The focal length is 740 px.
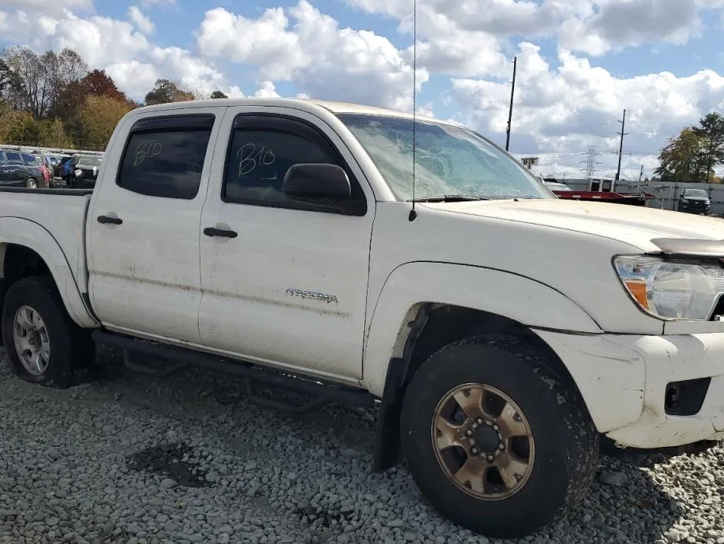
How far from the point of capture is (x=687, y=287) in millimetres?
2970

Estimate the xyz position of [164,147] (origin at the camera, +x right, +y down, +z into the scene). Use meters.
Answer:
(-1.22, -0.76, 4.64)

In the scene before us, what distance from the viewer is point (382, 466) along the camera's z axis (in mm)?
3577

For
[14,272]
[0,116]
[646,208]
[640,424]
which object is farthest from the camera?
[0,116]

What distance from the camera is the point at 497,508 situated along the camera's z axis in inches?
126

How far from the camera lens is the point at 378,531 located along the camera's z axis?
3.38 metres

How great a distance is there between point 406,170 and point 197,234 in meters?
1.26

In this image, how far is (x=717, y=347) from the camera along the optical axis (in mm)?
2939

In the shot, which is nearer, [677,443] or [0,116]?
[677,443]

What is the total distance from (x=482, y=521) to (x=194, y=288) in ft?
6.79

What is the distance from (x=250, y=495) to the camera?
376 cm

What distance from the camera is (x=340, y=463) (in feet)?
13.6

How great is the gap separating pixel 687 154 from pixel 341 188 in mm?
79720

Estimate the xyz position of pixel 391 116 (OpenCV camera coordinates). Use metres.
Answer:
(0.17, -0.89, 4.29)

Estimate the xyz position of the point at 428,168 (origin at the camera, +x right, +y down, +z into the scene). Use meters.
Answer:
(0.35, -0.55, 3.94)

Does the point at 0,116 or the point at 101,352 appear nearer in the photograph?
the point at 101,352

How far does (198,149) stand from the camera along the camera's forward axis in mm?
4423

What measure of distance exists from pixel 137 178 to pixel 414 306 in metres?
2.22

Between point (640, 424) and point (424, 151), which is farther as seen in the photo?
point (424, 151)

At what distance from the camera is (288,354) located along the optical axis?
388 centimetres

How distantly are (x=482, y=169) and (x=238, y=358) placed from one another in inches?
70.0

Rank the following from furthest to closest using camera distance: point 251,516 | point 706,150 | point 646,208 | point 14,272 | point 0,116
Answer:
point 706,150 → point 0,116 → point 14,272 → point 646,208 → point 251,516

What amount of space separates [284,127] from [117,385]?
2529 mm
